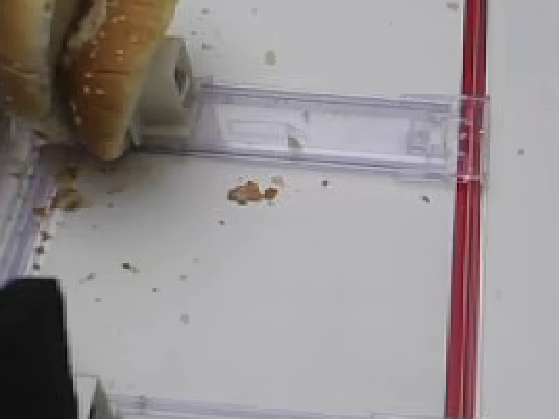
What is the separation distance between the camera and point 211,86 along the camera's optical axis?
0.423 meters

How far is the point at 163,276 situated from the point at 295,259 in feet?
0.156

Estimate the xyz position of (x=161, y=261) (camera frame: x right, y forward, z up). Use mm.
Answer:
(-42, 385, -18)

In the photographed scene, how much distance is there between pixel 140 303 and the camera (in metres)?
0.378

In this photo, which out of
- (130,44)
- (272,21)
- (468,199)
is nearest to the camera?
(130,44)

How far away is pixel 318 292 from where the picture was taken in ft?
1.232

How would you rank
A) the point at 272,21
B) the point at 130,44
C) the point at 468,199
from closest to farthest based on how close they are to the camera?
the point at 130,44, the point at 468,199, the point at 272,21

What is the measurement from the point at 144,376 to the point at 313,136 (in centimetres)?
11.1

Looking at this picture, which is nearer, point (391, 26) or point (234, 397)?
point (234, 397)

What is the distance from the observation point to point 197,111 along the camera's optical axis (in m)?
0.417

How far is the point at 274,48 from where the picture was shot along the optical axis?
43.1 centimetres

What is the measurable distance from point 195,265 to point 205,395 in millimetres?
49

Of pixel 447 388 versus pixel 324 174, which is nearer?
pixel 447 388

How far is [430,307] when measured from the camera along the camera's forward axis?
0.369m

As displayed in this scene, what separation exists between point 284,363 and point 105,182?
0.101 metres

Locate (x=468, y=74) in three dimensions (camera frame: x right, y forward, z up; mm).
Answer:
(79, 418, 56)

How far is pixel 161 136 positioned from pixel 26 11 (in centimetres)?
8.6

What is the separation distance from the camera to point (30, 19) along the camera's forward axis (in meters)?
0.336

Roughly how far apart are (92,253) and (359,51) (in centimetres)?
13.6

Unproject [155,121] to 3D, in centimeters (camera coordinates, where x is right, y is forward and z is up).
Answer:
(-4.7, 39.3, 3.3)

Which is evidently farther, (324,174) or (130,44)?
(324,174)

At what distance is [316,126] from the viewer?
16.16 inches

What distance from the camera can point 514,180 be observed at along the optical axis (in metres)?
0.392
